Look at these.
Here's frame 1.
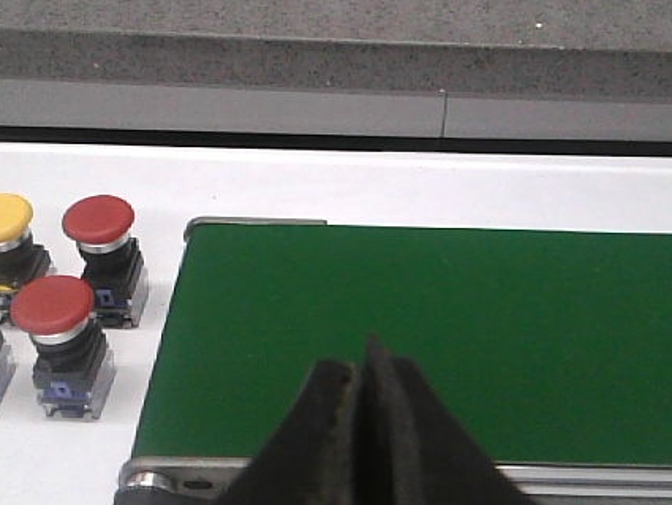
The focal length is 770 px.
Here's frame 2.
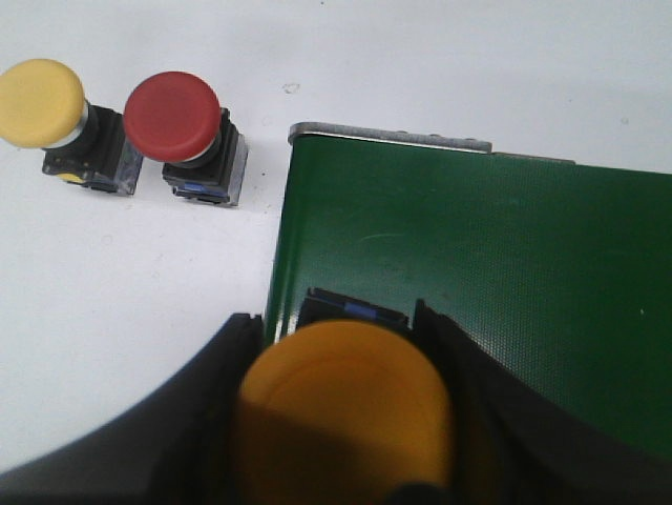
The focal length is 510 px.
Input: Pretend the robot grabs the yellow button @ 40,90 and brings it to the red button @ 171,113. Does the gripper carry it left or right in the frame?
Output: Right
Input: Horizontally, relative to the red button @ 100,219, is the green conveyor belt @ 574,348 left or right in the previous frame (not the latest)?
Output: Right
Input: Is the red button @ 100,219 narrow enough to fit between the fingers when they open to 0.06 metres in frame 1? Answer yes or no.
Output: Yes
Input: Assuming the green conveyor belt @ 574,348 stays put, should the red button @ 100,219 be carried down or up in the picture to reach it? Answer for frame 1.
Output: Down
